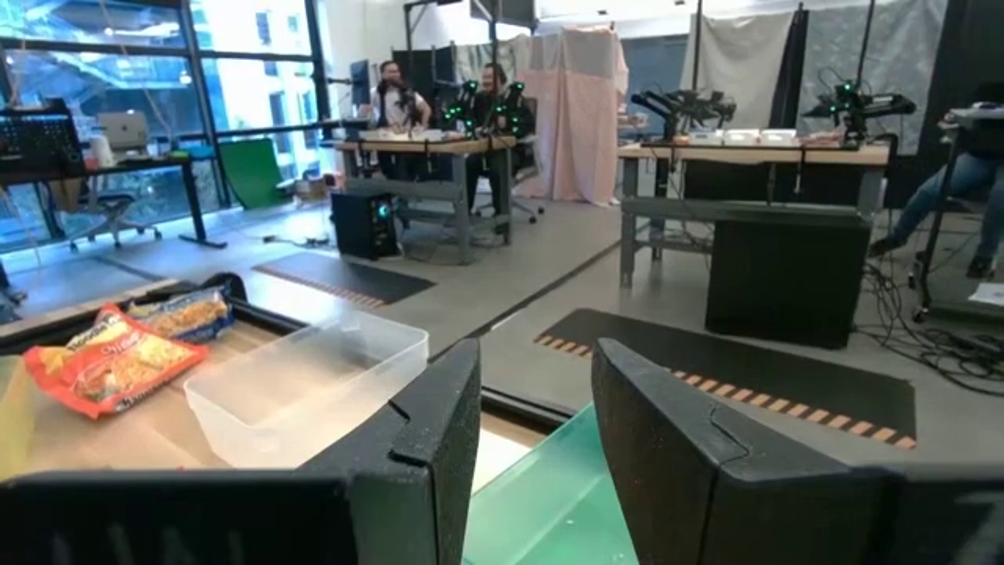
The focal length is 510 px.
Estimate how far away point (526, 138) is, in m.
3.394
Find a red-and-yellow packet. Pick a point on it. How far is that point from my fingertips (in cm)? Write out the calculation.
Where the fingertips would meet: pixel (549, 370), depth ~ 10.9 cm
Red-and-yellow packet: pixel (116, 361), depth ~ 51.5 cm
Forward = object depth - fingertip depth = 51.5 - 10.9 = 40.6 cm
Right of the fingertips ~ -40.1 cm
Down from the fingertips ~ 6.2 cm
Straight-line distance = sqrt(forward**2 + right**2 + down**2) = sqrt(40.6**2 + (-40.1)**2 + 6.2**2) = 57.4 cm
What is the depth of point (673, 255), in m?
3.813
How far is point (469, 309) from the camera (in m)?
3.010
